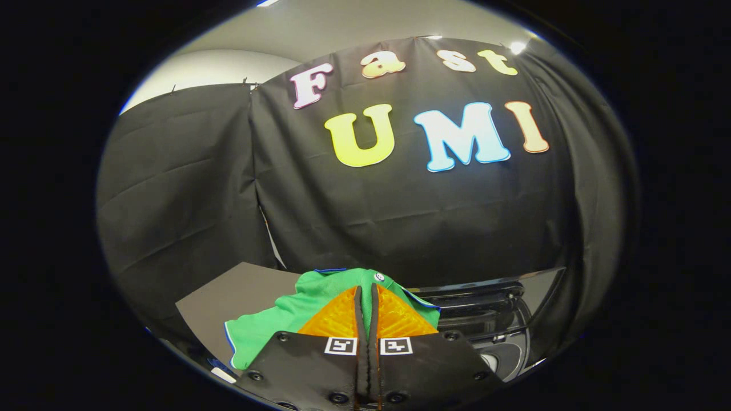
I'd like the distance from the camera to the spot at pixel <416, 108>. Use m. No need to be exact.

0.67

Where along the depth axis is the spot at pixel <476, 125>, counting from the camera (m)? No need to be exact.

0.59

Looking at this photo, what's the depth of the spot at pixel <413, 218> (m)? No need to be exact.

0.79

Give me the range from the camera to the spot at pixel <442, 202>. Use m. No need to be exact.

0.74

